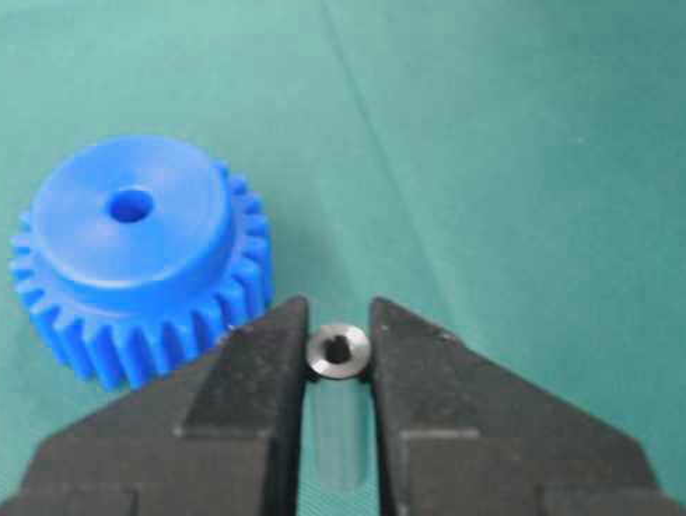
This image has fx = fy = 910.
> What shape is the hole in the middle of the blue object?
The hole in the blue object is round.
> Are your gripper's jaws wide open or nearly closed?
Your gripper's jaws are nearly closed, with only a narrow gap between them.
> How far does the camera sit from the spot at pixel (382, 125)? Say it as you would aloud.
Three hundred fifty-one millimetres.
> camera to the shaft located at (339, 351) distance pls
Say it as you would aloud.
One hundred forty-four millimetres.
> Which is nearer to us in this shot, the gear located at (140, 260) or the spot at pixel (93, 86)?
The gear located at (140, 260).
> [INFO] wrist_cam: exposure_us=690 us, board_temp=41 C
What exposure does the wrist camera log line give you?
The log line gives an exposure of 690 us.
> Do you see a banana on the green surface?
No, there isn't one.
